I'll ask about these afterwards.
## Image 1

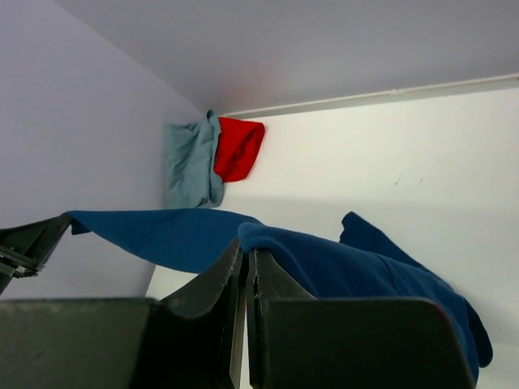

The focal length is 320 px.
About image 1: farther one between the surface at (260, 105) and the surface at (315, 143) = surface at (260, 105)
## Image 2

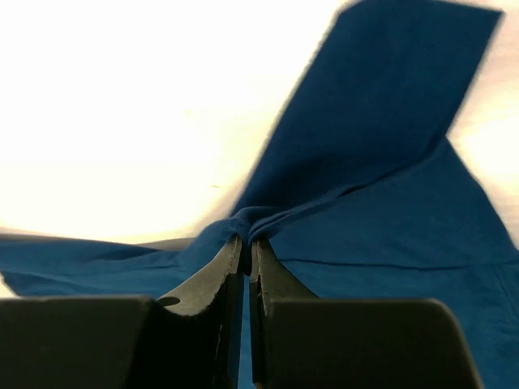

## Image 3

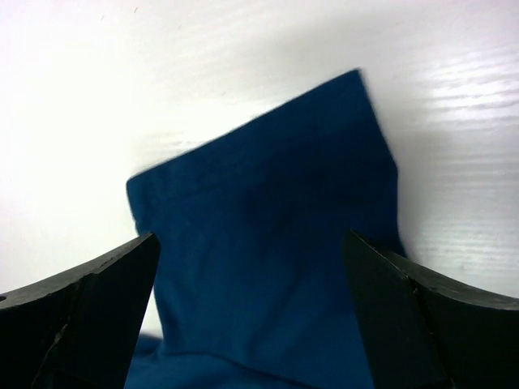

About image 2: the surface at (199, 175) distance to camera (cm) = 21.5
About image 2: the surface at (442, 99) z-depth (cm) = 14.1
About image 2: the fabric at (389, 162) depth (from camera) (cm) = 16.5
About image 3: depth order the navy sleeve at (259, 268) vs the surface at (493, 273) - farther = navy sleeve at (259, 268)
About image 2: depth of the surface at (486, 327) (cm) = 18.7
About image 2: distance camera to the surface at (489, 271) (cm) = 16.9
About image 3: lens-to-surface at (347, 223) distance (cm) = 17.1
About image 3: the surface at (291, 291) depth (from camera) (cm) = 19.3
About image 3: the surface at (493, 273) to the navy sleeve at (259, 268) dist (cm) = 12.2
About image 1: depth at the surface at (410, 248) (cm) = 56.2
